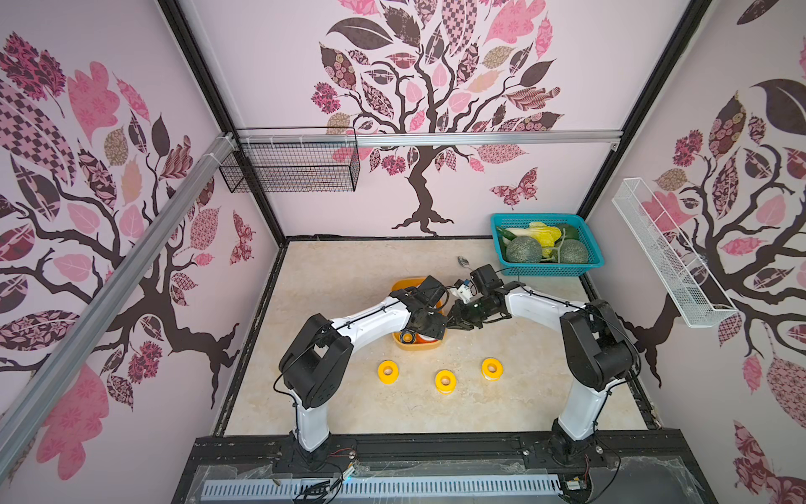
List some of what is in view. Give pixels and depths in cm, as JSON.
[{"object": "yellow tape roll", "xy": [492, 368], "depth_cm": 89.1}, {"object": "yellow tape roll", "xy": [449, 388], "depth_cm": 84.8}, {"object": "yellow toy corn", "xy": [547, 236], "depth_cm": 110.9}, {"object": "teal plastic basket", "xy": [595, 260], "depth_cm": 104.4}, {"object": "black base frame", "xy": [633, 464], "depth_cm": 73.4}]
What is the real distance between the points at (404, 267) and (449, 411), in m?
0.520
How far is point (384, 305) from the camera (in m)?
0.615
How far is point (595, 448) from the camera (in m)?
0.751
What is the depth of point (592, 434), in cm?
64.2
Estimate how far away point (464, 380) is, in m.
0.875
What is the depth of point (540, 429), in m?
0.791
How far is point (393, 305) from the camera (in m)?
0.624
